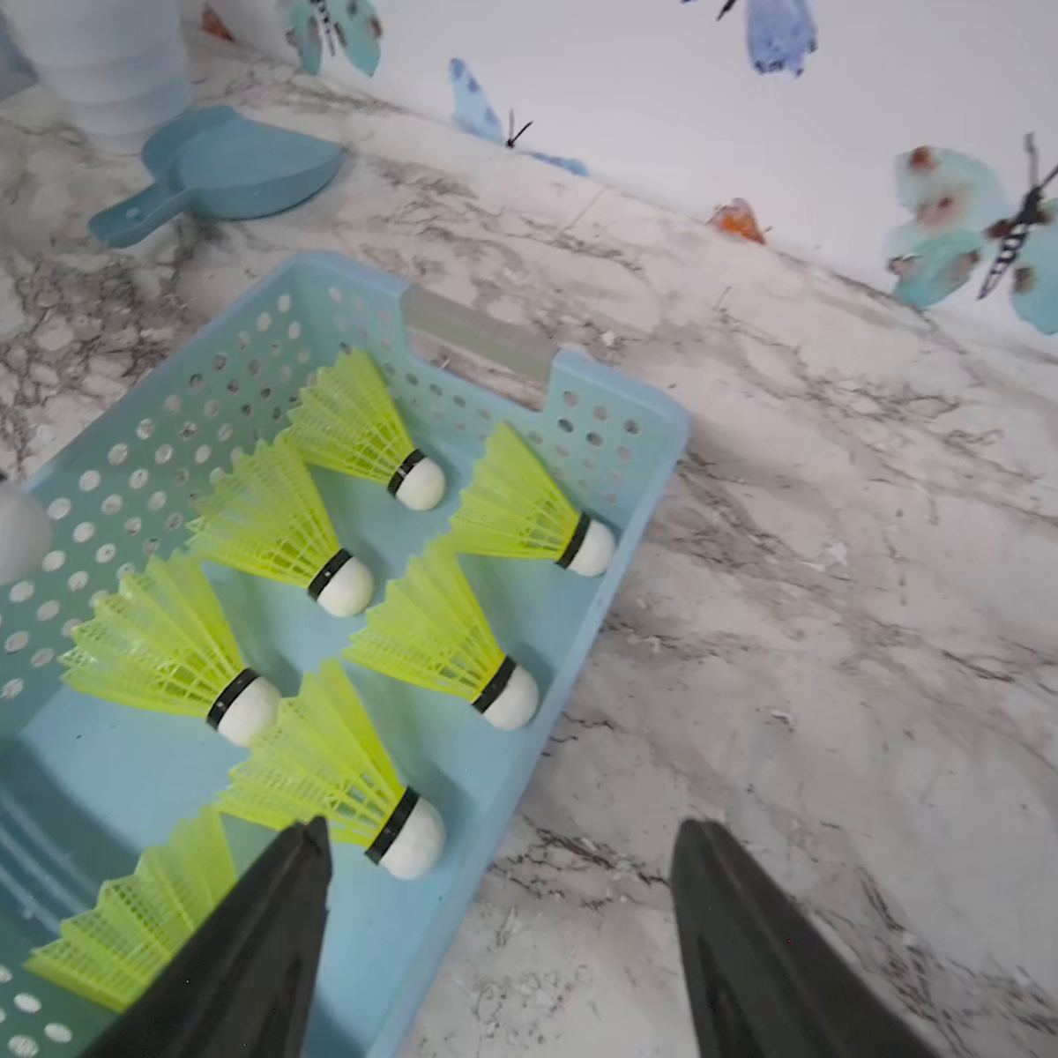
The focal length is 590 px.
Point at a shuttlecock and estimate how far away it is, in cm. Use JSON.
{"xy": [317, 769], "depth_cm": 20.6}
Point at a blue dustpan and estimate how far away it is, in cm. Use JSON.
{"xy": [229, 167], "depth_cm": 46.8}
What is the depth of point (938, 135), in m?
0.343
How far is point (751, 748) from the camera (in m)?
0.256
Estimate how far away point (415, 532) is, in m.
0.305
